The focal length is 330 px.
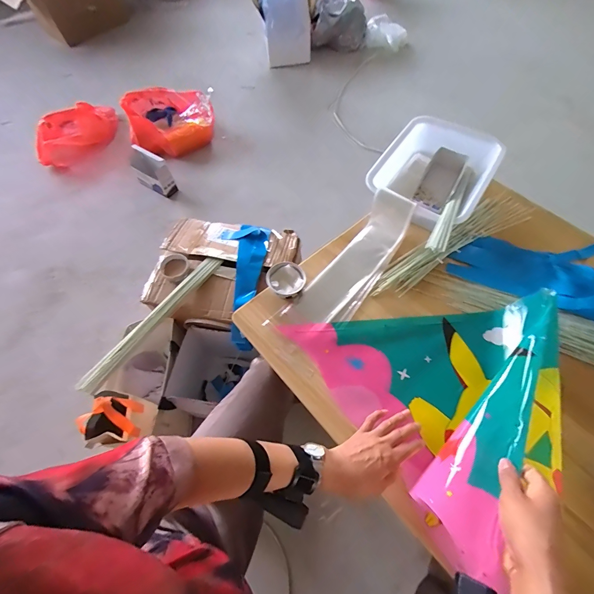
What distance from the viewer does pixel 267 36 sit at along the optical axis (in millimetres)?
2143

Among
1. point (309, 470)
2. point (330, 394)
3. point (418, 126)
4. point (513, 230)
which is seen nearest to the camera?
point (309, 470)

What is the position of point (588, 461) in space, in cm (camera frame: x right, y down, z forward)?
(51.4, 29.0, 57.4)

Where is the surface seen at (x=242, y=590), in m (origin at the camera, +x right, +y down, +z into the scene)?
(-0.069, 0.375, 0.417)

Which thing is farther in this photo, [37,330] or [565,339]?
[37,330]

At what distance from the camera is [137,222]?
68.11 inches

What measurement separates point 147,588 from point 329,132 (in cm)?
182.6

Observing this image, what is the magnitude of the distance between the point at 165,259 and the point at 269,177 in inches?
35.93

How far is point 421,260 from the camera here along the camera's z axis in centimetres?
74.7

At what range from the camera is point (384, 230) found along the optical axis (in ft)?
2.680

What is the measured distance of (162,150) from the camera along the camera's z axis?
72.80 inches

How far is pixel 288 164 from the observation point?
1719 mm

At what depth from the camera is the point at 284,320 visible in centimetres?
69.5

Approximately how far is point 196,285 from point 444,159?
77.9 centimetres

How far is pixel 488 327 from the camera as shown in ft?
2.237

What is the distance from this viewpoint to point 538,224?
79.2 centimetres

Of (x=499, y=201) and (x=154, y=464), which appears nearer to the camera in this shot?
(x=154, y=464)

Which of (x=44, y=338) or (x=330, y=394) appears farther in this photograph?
(x=44, y=338)

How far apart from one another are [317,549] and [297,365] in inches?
26.44

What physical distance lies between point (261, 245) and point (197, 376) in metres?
0.577

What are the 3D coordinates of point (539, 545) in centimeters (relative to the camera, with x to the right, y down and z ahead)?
(23.4, 23.9, 31.3)

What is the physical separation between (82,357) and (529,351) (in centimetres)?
145.3

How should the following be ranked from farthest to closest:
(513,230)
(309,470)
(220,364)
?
1. (220,364)
2. (513,230)
3. (309,470)
